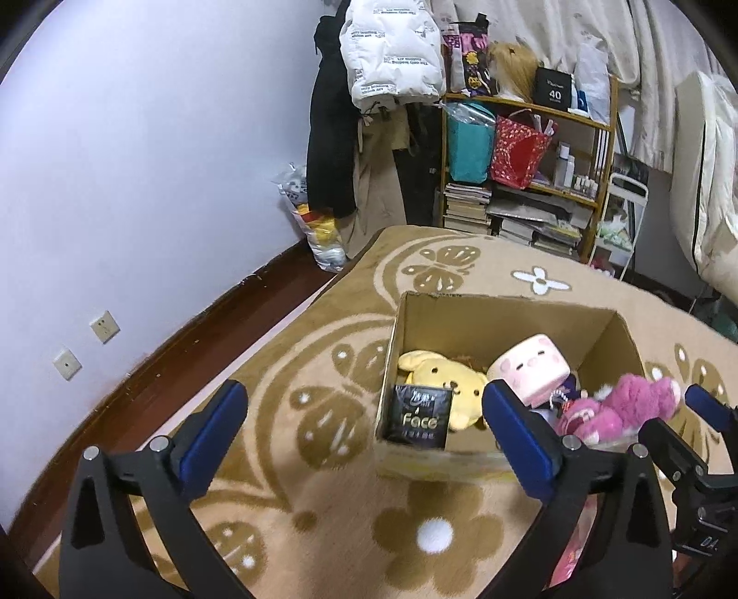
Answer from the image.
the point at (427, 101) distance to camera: 76.2 cm
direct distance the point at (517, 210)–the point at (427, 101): 57.6 cm
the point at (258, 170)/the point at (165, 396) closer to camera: the point at (165, 396)
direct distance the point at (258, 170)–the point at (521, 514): 121.6 cm
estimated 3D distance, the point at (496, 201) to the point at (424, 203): 31.8 cm
